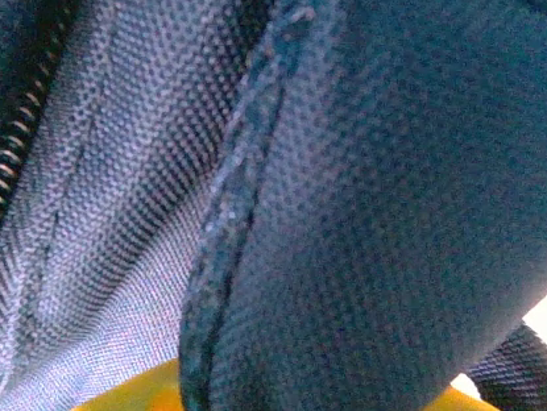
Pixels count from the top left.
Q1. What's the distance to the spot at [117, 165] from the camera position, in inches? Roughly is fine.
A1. Roughly 3 inches from the viewpoint.

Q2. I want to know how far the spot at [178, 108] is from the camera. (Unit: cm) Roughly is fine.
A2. Close to 6 centimeters.

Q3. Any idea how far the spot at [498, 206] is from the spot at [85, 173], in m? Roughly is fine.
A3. Just about 0.05 meters.

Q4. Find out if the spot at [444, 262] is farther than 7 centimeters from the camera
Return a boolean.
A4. False

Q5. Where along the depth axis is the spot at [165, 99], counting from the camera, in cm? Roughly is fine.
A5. 6 centimeters from the camera.

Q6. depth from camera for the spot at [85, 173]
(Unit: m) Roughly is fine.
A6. About 0.07 meters.

